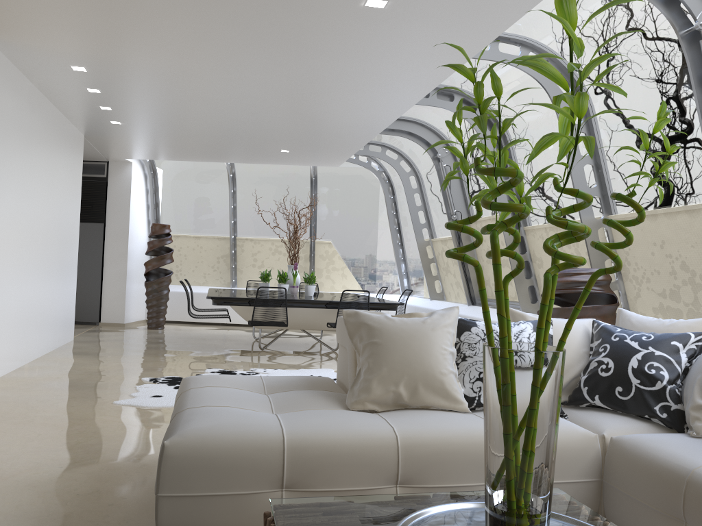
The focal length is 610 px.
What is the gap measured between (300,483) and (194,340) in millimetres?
7192

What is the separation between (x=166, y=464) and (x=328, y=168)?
946 cm

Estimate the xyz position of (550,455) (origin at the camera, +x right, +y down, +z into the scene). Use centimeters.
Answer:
(48, 46, 146)

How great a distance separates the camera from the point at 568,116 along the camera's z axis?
135 cm

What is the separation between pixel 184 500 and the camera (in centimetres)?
224

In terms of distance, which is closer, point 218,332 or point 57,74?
point 57,74

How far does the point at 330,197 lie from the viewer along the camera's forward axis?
38.2 ft

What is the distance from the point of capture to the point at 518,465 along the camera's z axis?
1.44m

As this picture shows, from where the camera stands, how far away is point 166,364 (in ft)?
22.3

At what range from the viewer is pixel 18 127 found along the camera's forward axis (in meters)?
5.82

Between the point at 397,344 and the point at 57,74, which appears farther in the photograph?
the point at 57,74

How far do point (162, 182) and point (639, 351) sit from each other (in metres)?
10.3

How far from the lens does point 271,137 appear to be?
8.21 m

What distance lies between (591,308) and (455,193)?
4.14 m

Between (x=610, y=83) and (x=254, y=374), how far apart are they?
171 inches

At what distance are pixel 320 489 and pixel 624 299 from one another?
4220 mm

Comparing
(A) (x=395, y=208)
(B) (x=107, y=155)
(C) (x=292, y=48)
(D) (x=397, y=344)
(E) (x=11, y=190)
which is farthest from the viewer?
(A) (x=395, y=208)

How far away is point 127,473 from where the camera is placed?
3203mm

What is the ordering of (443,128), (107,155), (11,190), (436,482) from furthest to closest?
1. (107,155)
2. (443,128)
3. (11,190)
4. (436,482)

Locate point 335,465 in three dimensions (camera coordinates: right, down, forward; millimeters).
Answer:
(-60, 787, 2362)

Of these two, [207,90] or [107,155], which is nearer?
[207,90]

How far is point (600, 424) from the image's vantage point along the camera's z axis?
2750 millimetres

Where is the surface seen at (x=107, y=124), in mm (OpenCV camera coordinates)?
(-3169, -1796, 7904)
